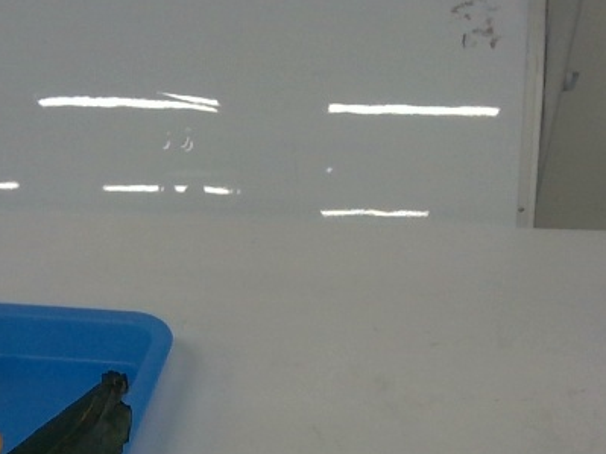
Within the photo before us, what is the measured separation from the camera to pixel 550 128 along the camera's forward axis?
0.660 m

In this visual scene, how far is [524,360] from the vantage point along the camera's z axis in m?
0.447

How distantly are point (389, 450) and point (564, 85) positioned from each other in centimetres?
45.8

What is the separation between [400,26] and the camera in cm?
63.9

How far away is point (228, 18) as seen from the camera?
635 mm

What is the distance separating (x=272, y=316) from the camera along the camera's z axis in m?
0.487

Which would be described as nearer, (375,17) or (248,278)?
(248,278)

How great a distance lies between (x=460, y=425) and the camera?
1.271ft

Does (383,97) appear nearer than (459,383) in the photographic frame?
No

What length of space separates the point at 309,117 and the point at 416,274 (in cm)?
20.7

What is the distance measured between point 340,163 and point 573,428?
35.8 centimetres

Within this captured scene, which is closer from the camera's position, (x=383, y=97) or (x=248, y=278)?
(x=248, y=278)

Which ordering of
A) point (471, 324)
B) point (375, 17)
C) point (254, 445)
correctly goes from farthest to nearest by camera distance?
point (375, 17) → point (471, 324) → point (254, 445)

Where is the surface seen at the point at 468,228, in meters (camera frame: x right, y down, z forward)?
(0.172, 0.002, 0.634)

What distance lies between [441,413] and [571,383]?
105mm

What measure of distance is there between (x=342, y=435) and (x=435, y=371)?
3.71 inches

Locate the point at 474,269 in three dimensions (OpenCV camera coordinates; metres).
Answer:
(0.158, 0.040, 0.559)

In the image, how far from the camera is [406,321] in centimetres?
48.8

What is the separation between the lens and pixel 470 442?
1.232ft

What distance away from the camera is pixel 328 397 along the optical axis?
407mm

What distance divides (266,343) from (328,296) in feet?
0.269

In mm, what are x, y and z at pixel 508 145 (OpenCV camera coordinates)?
(217, -86, 648)

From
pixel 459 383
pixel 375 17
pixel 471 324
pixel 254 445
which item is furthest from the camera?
pixel 375 17
